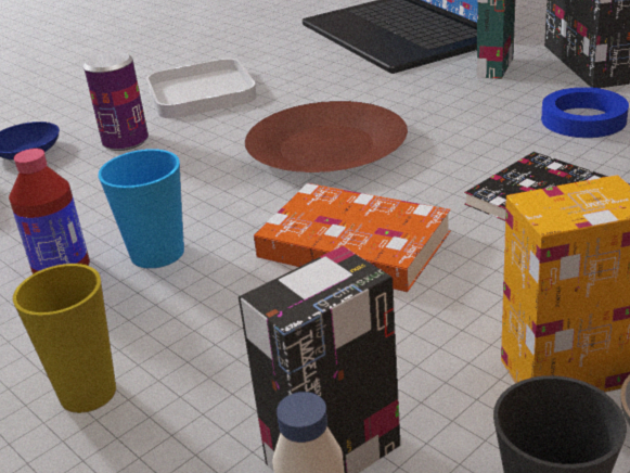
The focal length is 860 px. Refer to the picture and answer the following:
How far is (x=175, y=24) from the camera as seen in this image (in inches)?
64.75

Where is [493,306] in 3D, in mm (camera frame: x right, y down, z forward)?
(170, 66, 815)

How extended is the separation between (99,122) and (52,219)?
319mm

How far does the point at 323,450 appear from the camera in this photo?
525 millimetres

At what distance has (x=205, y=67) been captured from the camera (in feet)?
4.57

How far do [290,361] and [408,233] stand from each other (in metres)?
0.35

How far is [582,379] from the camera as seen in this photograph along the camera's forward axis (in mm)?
691

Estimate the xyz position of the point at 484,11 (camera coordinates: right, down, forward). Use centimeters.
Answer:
(24.4, -32.5, 123.3)

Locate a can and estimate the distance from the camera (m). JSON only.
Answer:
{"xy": [116, 100], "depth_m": 1.138}

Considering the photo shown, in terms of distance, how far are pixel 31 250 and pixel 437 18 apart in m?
0.88

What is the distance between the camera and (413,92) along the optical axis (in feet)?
4.14

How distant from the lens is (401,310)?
822 millimetres

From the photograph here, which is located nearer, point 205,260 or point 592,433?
point 592,433

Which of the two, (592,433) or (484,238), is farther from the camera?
(484,238)

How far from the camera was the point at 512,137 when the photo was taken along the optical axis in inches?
43.79

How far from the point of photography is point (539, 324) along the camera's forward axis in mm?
651

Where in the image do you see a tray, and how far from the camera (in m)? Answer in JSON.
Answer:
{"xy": [201, 88], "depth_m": 1.343}

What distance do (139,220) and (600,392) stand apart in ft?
1.61
